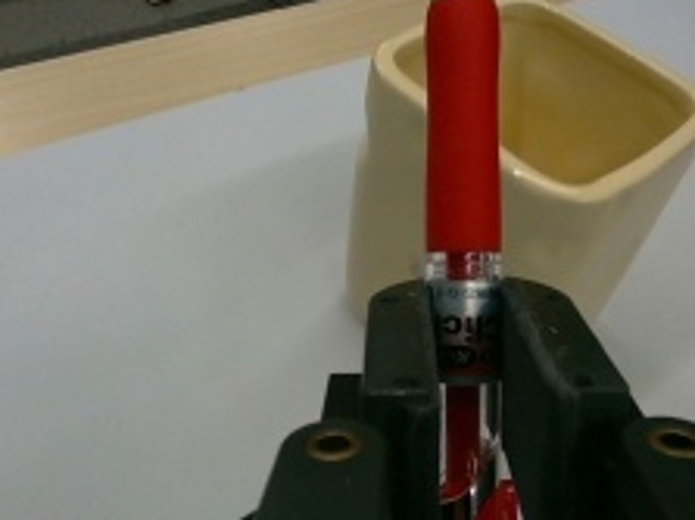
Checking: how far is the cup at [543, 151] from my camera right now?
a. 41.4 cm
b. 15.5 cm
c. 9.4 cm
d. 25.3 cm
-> d.
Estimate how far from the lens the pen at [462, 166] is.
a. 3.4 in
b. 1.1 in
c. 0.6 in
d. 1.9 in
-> a.
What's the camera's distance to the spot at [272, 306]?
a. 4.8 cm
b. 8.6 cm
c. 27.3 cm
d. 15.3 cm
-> c.
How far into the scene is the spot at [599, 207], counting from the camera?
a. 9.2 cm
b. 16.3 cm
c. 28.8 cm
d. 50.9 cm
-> b.
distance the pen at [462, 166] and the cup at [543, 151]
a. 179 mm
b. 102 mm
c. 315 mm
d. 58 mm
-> a.
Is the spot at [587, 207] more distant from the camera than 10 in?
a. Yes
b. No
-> b.
